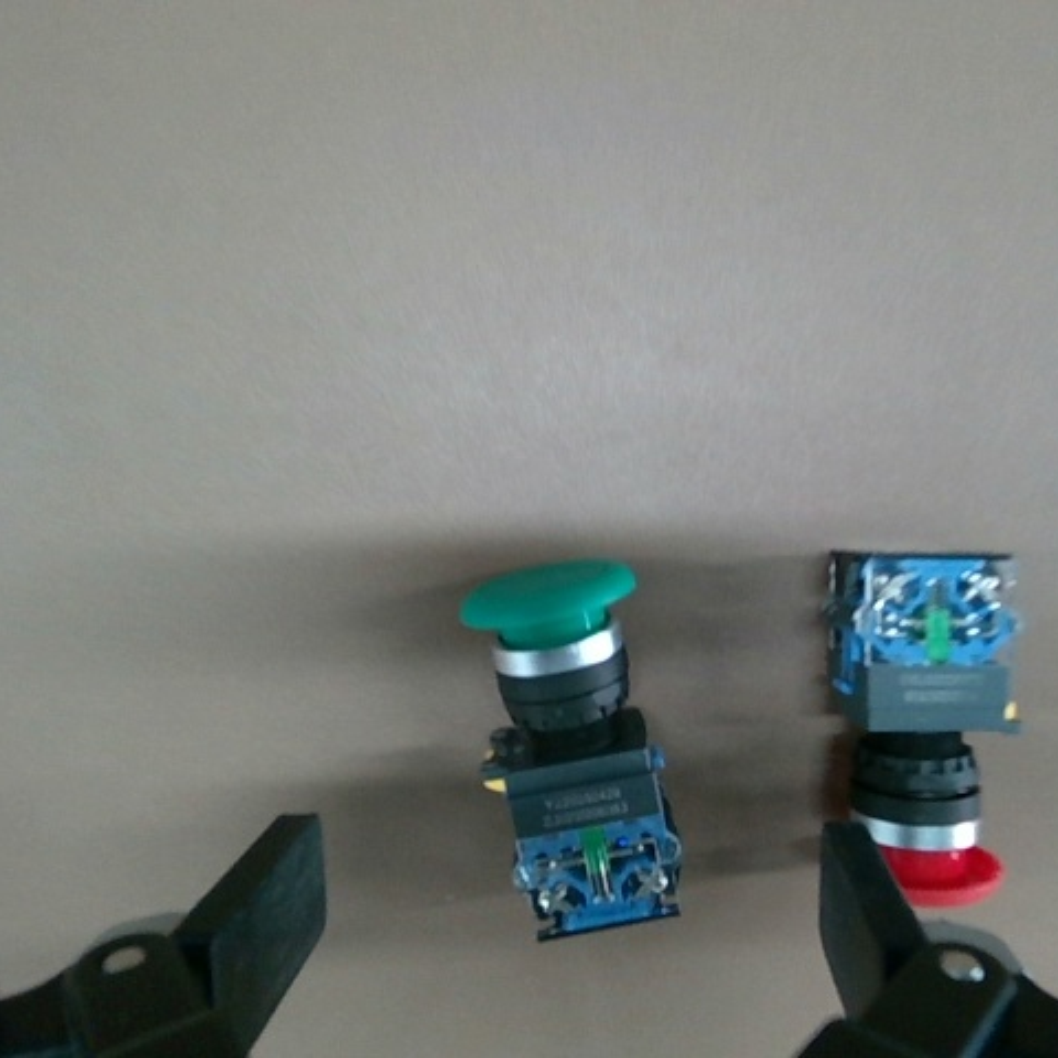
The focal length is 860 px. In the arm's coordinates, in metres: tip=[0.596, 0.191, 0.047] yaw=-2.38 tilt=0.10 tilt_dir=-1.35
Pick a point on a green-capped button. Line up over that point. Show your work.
Green-capped button: pixel (567, 739)
Spot straight below the gripper: (580, 802)
Offset right in the picture ≈ -0.002 m
Offset up in the picture ≈ 0.012 m
Picture right, in the arm's axes = (cos(yaw), sin(yaw)) = (cos(-2.38), sin(-2.38)) = (-0.724, -0.690)
Picture up, in the arm's axes = (-sin(yaw), cos(yaw)) = (0.690, -0.724)
Move = offset right · picture right + offset up · picture up = -0.002 · (-0.724, -0.690) + 0.012 · (0.690, -0.724) = (0.010, -0.007) m
Goal = tip + move = (0.596, 0.191) + (0.010, -0.007) = (0.606, 0.184) m
Length of the move = √(0.010² + (-0.007)²) = 0.012 m
Lined up already (within 0.02 m)? 0.012 < 0.02, so yes
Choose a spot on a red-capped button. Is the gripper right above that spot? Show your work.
Red-capped button: pixel (922, 752)
Spot straight below the gripper: (580, 802)
Offset right in the picture ≈ 0.078 m
Offset up in the picture ≈ 0.007 m
Picture right, in the arm's axes = (cos(yaw), sin(yaw)) = (cos(-2.38), sin(-2.38)) = (-0.724, -0.690)
Picture up, in the arm's axes = (-sin(yaw), cos(yaw)) = (0.690, -0.724)
Move = offset right · picture right + offset up · picture up = 0.078 · (-0.724, -0.690) + 0.007 · (0.690, -0.724) = (-0.052, -0.059) m
Goal = tip + move = (0.596, 0.191) + (-0.052, -0.059) = (0.544, 0.132) m
Length of the move = √((-0.052)² + (-0.059)²) = 0.079 m
Lined up (within 0.02 m)? 0.079 ≥ 0.02, so no
